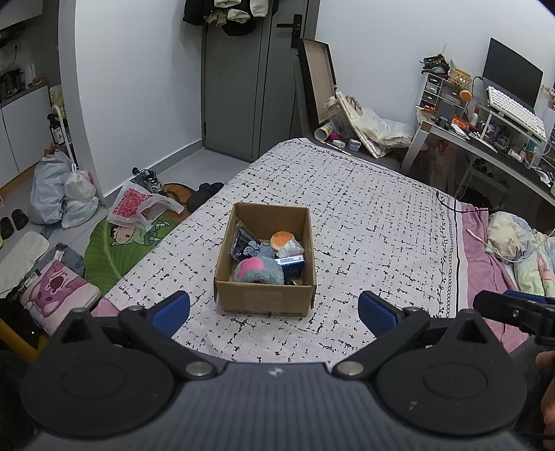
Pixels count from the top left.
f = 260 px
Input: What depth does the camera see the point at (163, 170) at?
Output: It's roughly 61.6 inches from the lens.
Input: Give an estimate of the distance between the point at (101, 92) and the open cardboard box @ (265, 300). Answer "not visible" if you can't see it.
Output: 50.5 inches
